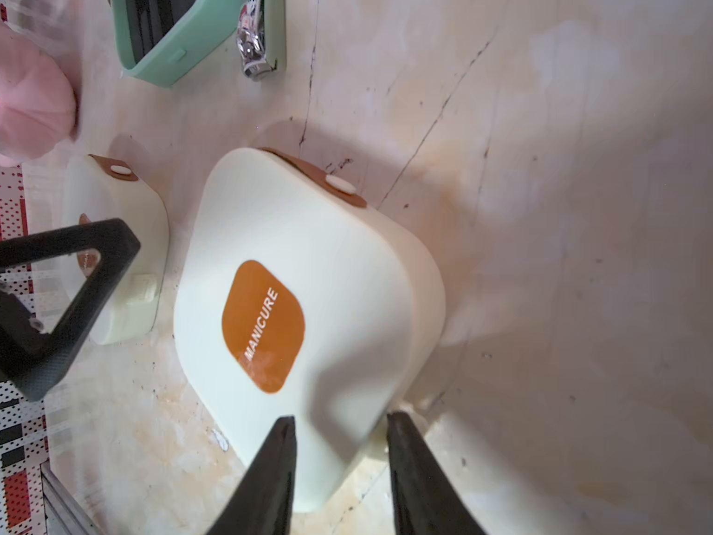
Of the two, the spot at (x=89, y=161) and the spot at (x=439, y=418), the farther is the spot at (x=89, y=161).
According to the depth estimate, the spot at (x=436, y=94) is 10.5 cm from the camera.
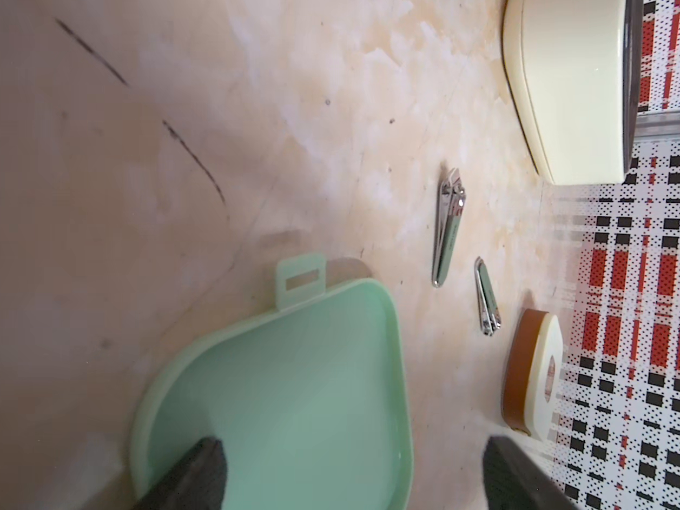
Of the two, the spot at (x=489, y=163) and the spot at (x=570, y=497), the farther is the spot at (x=570, y=497).
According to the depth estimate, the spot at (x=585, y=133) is 27.0 cm from the camera.
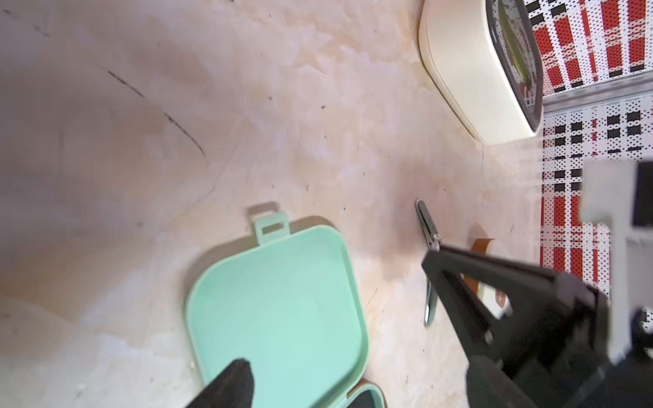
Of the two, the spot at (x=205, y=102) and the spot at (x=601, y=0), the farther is the spot at (x=601, y=0).
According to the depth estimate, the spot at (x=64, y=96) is 12.2 cm from the camera.
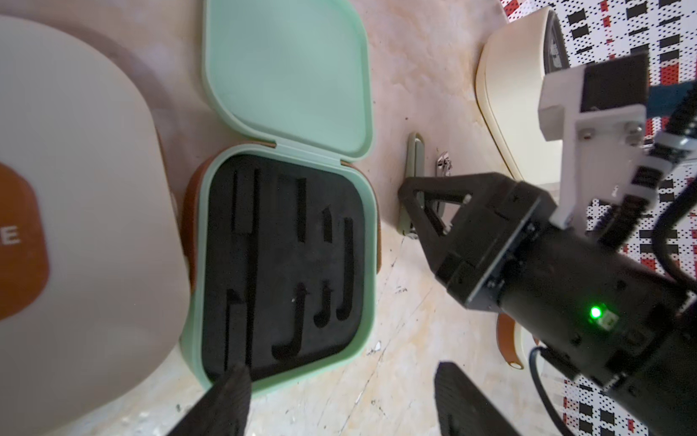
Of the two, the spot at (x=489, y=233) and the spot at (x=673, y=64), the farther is the spot at (x=673, y=64).
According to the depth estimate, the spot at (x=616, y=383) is 12.4 cm from the camera.
